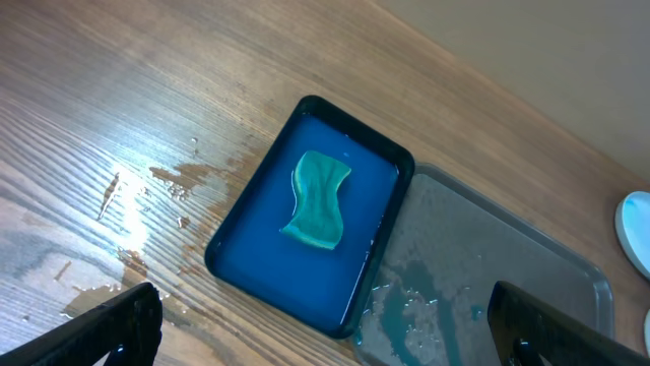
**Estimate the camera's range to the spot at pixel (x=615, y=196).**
The camera is 0.646 metres from the spot at pixel (x=615, y=196).

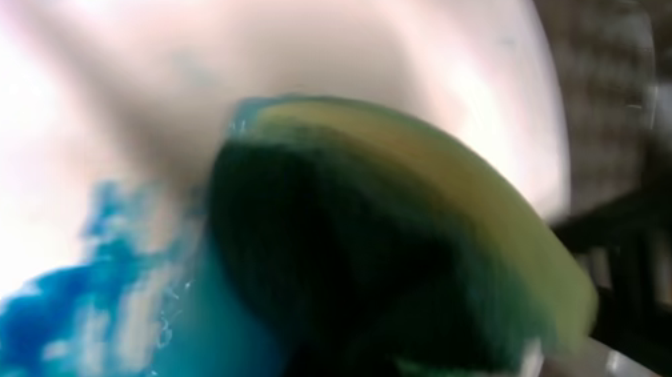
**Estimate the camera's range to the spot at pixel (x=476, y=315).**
The camera is 0.079 metres from the spot at pixel (x=476, y=315).

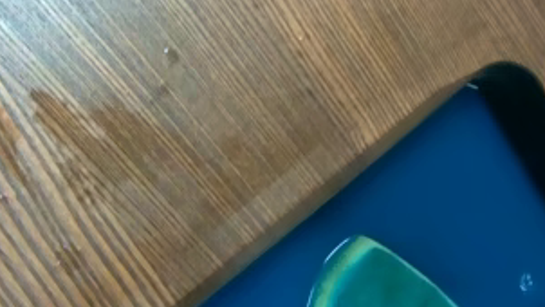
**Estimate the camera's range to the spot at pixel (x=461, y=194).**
The camera is 0.320 metres from the spot at pixel (x=461, y=194).

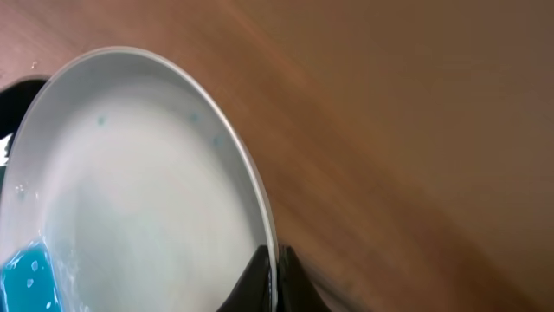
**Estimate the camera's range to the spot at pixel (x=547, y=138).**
The camera is 0.378 metres from the spot at pixel (x=547, y=138).

